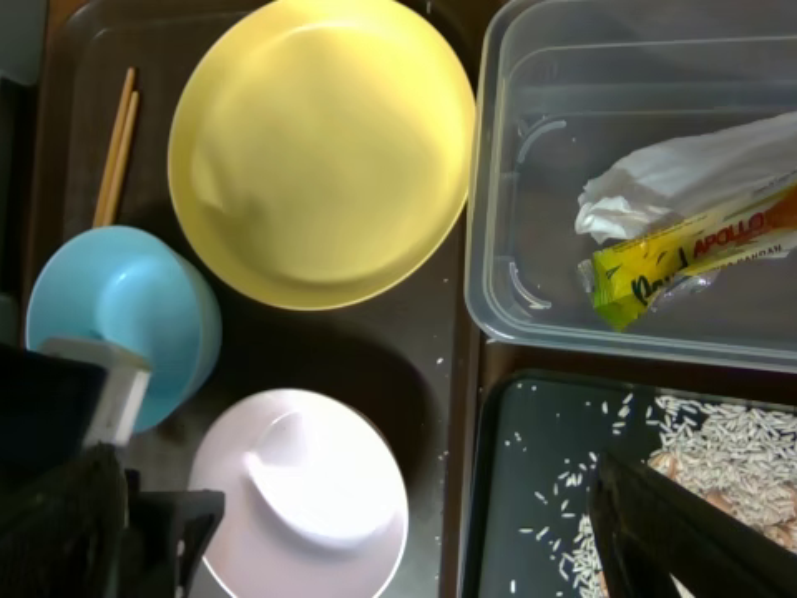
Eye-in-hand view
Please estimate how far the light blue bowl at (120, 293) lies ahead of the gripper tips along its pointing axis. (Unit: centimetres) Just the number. 25.1
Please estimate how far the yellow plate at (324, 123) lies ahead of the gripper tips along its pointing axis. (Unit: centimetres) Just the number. 26.4
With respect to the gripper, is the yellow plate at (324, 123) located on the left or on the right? left
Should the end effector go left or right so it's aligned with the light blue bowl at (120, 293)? left
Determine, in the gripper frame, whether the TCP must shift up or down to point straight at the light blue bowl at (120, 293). down
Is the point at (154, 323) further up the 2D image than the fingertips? yes
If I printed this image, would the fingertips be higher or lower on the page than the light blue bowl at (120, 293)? lower
